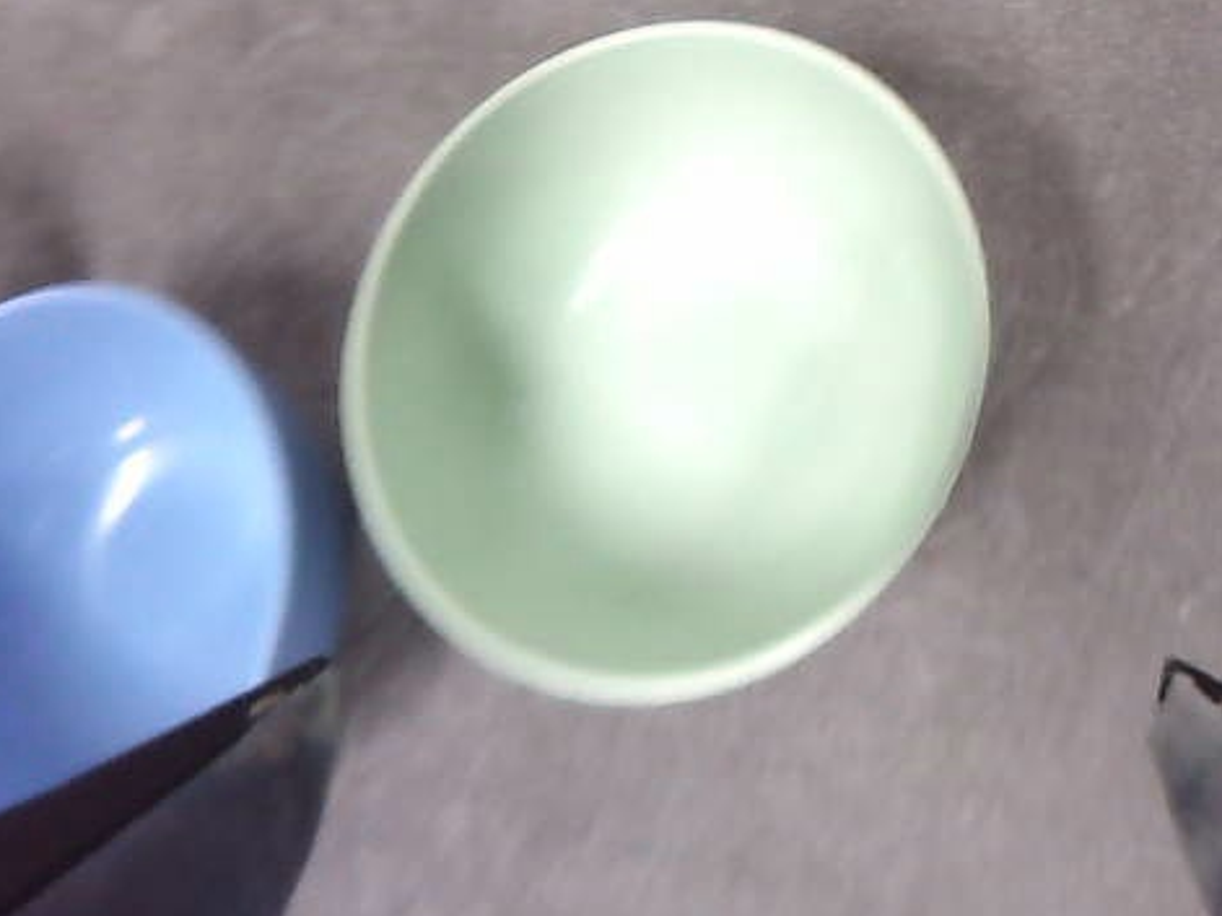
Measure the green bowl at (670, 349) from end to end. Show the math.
Real span ~ 14.2 cm
Edge pixels: (665, 24), (665, 704)
Apparent span = 704 - 24 = 680 px
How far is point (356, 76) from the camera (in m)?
0.332
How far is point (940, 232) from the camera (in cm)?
23.1
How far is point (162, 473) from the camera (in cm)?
32.2
